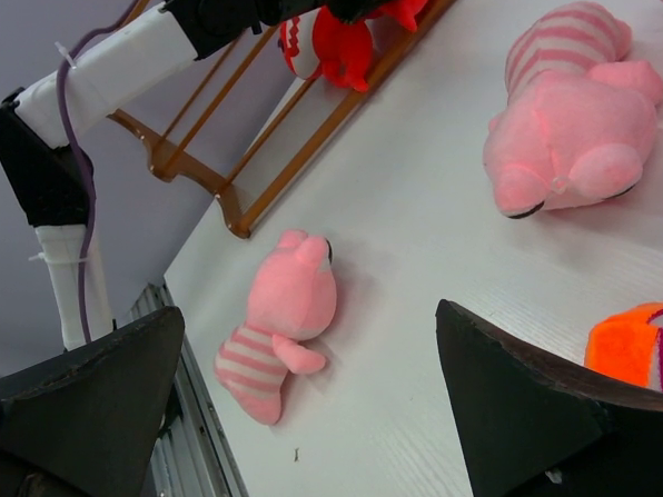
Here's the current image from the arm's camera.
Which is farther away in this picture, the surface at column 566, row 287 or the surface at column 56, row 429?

the surface at column 566, row 287

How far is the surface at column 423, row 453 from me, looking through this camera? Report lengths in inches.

13.0in

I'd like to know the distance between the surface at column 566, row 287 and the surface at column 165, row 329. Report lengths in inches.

11.3in

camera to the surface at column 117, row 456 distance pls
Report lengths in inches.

3.9in

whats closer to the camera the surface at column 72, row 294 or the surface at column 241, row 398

the surface at column 241, row 398

